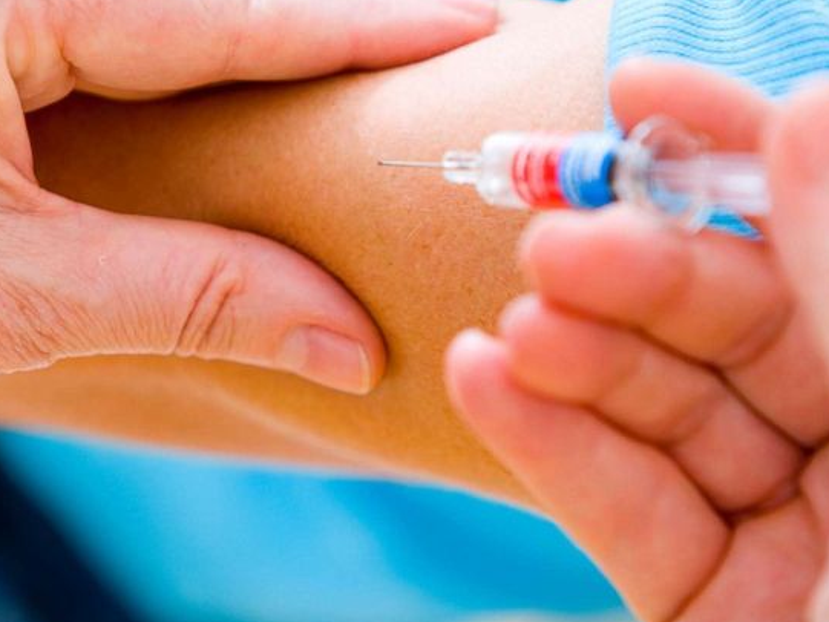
**Quick check: width of the syringe located at 610,173?**
approx. 12 mm

